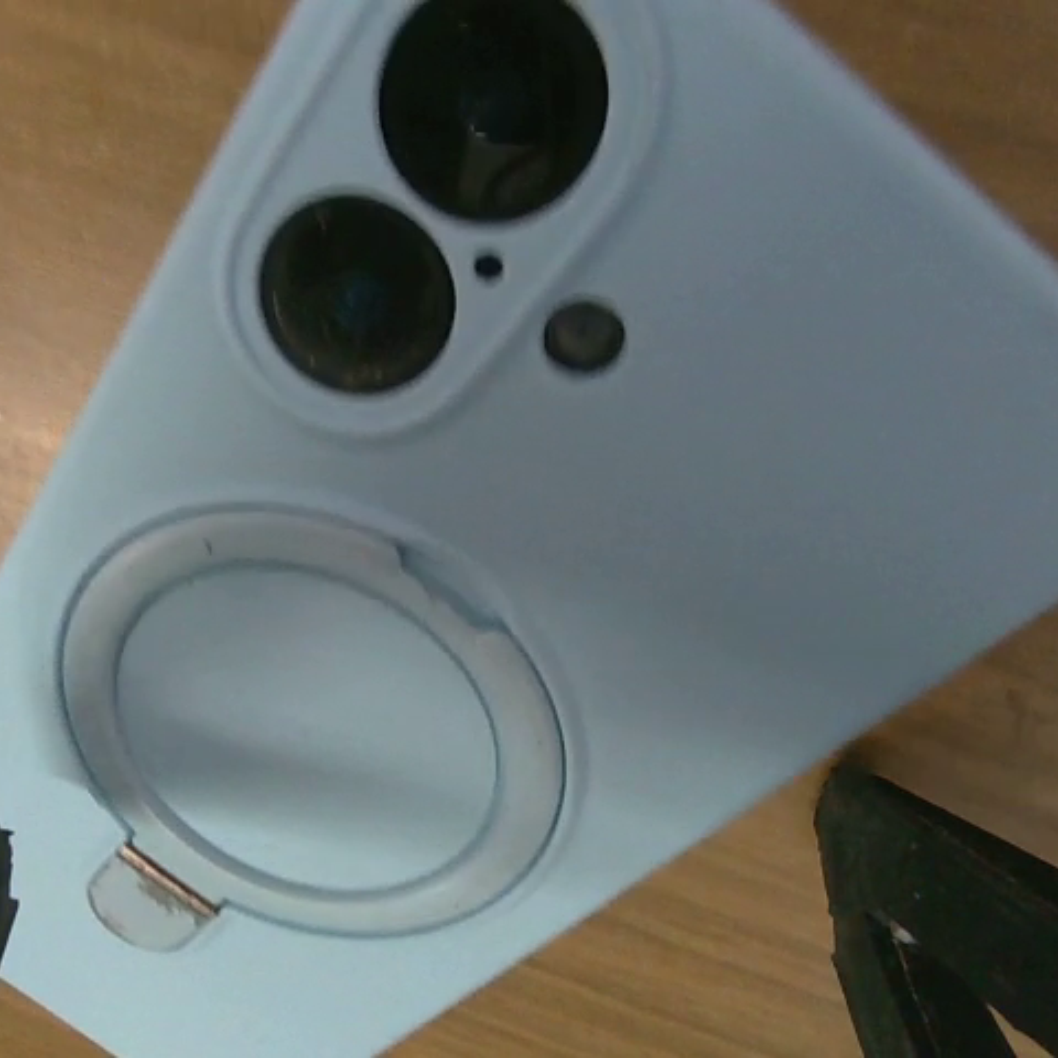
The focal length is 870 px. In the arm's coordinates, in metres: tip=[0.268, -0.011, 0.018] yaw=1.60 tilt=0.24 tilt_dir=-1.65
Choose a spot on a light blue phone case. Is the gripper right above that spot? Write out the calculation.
Light blue phone case: pixel (583, 508)
Spot straight below the gripper: (426, 789)
Gap right in the image ≈ 0.016 m
Gap up in the image ≈ 0.037 m
Image right, in the arm's axes = (cos(yaw), sin(yaw)) = (cos(1.60), sin(1.60)) = (-0.029, 1.000)
Image up, in the arm's axes = (-sin(yaw), cos(yaw)) = (-1.000, -0.029)
Move = gap right × image right + gap up × image up = 0.016 × (-0.029, 1.000) + 0.037 × (-1.000, -0.029) = (-0.037, 0.015) m
Goal = tip + move = (0.268, -0.011) + (-0.037, 0.015) = (0.231, 0.004) m
Length of the move = √((-0.037)² + 0.015²) = 0.040 m
Lined up (within 0.02 m)? 0.040 ≥ 0.02, so no
